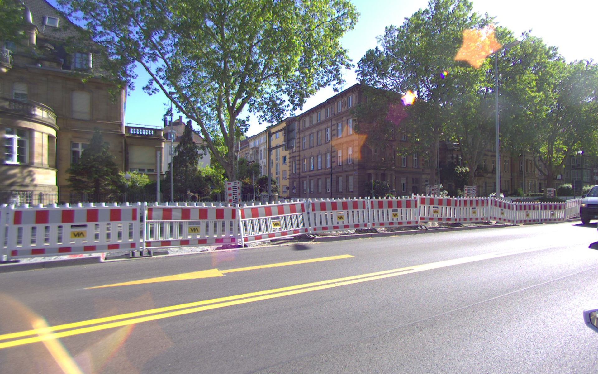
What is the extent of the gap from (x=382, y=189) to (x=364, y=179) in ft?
7.91

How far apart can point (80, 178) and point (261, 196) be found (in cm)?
1199

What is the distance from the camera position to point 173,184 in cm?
2326

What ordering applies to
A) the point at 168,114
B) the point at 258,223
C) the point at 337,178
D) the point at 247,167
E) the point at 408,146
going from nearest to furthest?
1. the point at 258,223
2. the point at 168,114
3. the point at 247,167
4. the point at 408,146
5. the point at 337,178

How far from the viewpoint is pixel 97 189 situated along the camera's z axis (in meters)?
21.1

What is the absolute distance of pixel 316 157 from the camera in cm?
4840

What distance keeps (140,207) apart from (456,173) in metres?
44.2

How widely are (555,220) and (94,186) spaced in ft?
89.9

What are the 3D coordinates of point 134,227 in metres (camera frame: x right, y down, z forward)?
(-9.23, 2.03, 16.96)

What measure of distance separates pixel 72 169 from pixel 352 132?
2958 cm

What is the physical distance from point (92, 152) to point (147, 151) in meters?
8.10

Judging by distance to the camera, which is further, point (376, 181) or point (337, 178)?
point (337, 178)

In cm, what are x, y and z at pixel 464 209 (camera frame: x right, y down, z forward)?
(657, 80, 1231)

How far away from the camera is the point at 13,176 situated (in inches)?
781

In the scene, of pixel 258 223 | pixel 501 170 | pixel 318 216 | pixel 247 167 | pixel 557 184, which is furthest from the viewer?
pixel 557 184

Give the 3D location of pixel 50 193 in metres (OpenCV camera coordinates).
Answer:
(-18.33, 0.27, 22.40)

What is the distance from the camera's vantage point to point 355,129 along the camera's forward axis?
111ft

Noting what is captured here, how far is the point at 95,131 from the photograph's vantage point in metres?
21.3

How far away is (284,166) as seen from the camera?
58768 millimetres

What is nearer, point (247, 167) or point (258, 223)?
point (258, 223)

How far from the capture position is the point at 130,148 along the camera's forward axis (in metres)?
27.7

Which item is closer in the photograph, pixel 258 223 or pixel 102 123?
pixel 258 223

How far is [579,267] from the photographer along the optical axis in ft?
19.5
